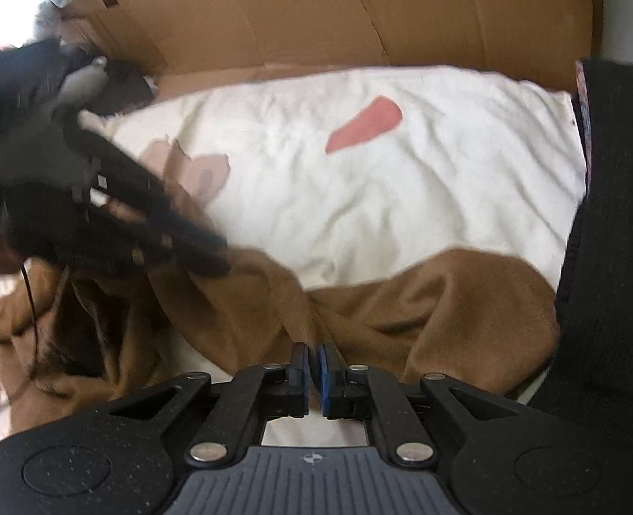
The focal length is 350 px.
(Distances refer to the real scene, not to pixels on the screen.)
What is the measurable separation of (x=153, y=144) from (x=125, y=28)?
14.31 inches

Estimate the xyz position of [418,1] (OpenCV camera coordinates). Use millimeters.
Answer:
(99, -250, 263)

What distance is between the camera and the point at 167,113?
467 millimetres

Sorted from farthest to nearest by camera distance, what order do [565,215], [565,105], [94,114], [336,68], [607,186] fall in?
[94,114] → [336,68] → [565,105] → [565,215] → [607,186]

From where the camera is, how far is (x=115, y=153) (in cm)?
21.9

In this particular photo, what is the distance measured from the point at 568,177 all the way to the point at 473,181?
7.4 centimetres

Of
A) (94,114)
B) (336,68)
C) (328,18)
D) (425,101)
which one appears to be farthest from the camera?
(94,114)

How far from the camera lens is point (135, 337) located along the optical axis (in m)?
0.22

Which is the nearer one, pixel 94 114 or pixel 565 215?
pixel 565 215

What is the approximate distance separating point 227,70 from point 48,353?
50.4 centimetres

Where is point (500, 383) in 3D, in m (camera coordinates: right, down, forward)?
(0.082, 0.056, 0.134)

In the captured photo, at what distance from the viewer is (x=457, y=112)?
0.27 metres

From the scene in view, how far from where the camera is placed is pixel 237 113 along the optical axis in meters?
0.40

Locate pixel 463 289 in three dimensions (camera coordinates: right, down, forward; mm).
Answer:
(74, 16, 165)

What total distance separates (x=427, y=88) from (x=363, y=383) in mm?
299

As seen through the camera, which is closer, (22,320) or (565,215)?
(565,215)

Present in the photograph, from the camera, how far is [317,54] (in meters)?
0.40

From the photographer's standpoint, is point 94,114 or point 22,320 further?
point 94,114

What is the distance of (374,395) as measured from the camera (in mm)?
79

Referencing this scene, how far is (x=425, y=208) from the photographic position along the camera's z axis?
23.6 centimetres

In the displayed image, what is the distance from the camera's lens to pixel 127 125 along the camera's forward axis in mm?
510

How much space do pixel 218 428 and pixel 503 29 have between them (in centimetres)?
36.1

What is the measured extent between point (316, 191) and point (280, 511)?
257 mm
